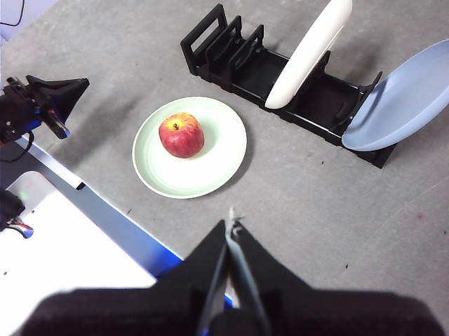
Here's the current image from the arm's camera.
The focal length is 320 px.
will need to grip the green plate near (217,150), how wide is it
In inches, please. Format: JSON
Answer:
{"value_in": 7.9}
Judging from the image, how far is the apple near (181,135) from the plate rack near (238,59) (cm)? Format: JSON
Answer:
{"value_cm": 19.2}
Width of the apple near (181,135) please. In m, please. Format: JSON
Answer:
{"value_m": 0.068}
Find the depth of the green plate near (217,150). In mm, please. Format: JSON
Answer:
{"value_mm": 550}
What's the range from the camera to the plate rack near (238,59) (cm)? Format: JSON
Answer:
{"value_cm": 57.7}
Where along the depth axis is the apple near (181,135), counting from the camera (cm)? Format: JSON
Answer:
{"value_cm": 49.5}
